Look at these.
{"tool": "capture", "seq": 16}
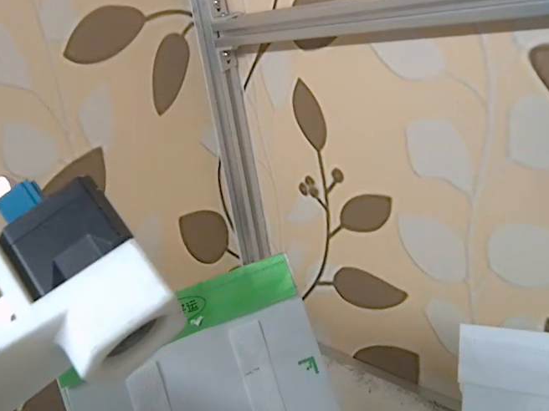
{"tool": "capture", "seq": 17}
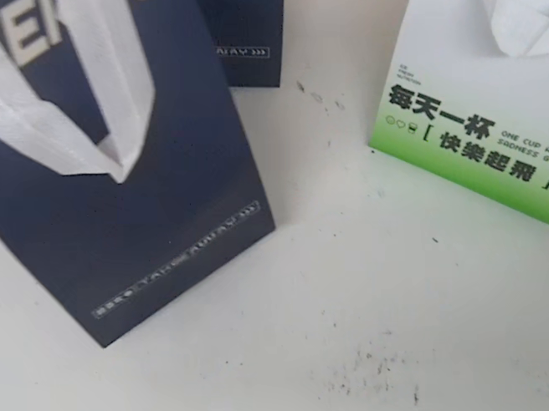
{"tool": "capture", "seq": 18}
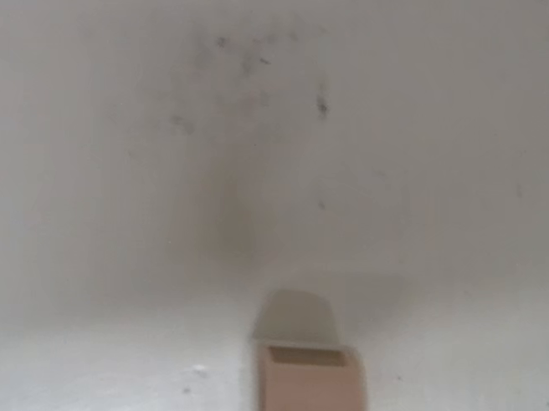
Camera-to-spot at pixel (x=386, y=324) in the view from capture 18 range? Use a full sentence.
The estimated depth of the spot at pixel (x=386, y=324) in the view from capture 18 from the camera is 160 mm.

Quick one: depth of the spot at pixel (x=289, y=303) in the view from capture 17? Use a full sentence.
Along the camera's viewing axis, the spot at pixel (x=289, y=303) in the view from capture 17 is 345 mm out.

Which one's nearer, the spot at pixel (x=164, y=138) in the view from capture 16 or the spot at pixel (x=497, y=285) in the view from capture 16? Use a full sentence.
Measured from the camera, the closer of the spot at pixel (x=164, y=138) in the view from capture 16 and the spot at pixel (x=497, y=285) in the view from capture 16 is the spot at pixel (x=497, y=285) in the view from capture 16.

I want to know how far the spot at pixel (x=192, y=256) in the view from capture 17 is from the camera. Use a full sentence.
The distance between the lens and the spot at pixel (x=192, y=256) in the view from capture 17 is 331 mm.

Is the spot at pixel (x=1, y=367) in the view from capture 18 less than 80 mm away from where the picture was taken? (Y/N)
N

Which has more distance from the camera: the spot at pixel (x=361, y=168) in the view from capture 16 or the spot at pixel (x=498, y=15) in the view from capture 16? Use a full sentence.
Out of the spot at pixel (x=498, y=15) in the view from capture 16 and the spot at pixel (x=361, y=168) in the view from capture 16, the one further from the camera is the spot at pixel (x=361, y=168) in the view from capture 16.

